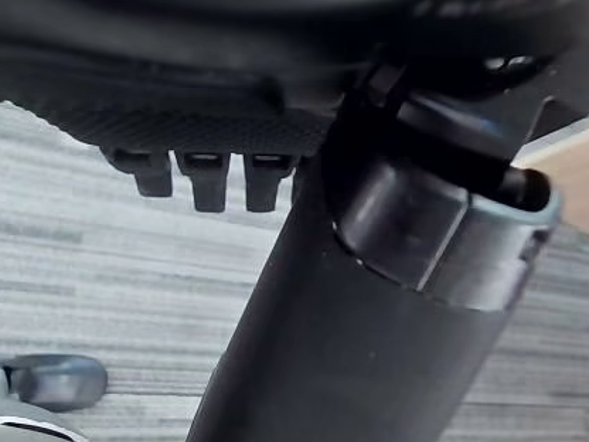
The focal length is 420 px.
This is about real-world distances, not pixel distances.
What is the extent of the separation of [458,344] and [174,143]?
5.5cm

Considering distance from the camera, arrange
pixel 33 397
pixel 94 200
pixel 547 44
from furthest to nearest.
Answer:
pixel 94 200 → pixel 33 397 → pixel 547 44

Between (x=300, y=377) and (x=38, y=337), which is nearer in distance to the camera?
(x=300, y=377)

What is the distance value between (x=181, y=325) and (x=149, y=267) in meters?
0.09

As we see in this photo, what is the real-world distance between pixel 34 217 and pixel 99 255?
0.09 meters

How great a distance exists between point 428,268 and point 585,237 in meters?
1.06

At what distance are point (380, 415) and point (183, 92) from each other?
0.150 ft

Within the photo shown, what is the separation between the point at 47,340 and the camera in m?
0.52

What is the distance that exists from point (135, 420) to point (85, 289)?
0.19 meters

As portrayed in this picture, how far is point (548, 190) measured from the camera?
50mm

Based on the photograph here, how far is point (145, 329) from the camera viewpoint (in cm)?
56.2

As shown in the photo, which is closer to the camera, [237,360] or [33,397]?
[237,360]

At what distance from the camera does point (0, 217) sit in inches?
20.80

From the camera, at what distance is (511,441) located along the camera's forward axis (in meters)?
0.75

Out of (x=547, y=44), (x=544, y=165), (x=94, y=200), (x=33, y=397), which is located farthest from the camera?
(x=544, y=165)

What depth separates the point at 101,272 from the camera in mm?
557

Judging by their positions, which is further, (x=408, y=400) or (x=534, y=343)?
(x=534, y=343)

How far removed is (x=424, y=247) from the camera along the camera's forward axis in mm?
46

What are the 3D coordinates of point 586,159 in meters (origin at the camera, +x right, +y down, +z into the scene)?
(0.463, -0.094, 0.717)

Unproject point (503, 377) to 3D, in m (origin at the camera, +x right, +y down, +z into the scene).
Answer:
(0.382, 0.288, 0.775)

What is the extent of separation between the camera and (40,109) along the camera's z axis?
0.06m

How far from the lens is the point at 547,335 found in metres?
0.83

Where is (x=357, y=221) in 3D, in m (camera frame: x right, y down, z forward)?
(0.007, 0.000, 0.048)
